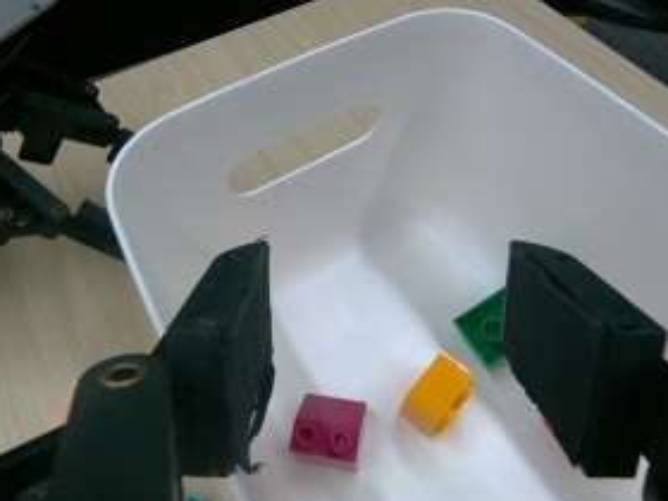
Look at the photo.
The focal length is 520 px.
The real-world distance between the white bin at x=502, y=156 and the orange block at x=440, y=392 is approximately 120 millimeters.
The span of the orange block from edge to edge is 25 millimeters.
